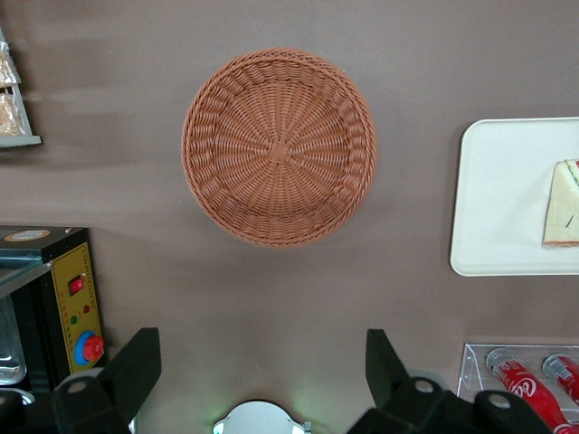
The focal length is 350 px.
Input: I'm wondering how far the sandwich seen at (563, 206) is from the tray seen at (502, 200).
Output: About 100 millimetres.
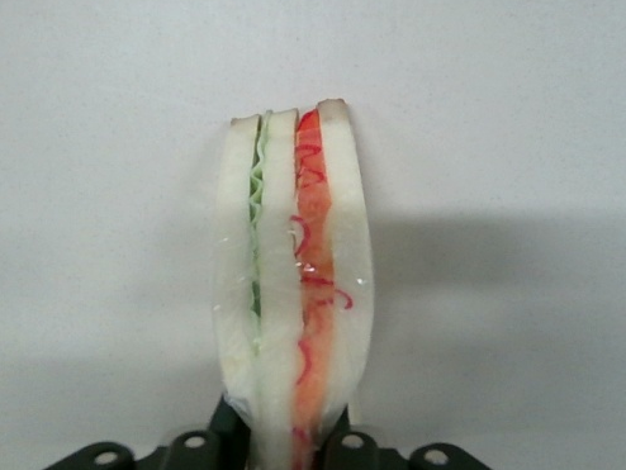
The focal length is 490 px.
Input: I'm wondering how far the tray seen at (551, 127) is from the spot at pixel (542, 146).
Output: About 8 millimetres.
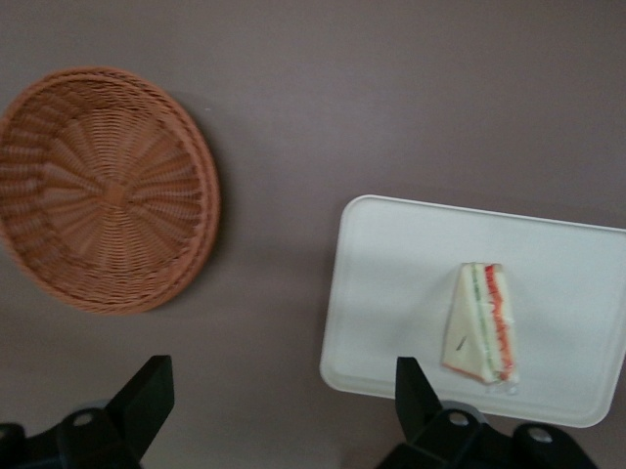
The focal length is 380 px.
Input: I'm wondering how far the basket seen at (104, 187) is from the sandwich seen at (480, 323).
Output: About 493 millimetres.
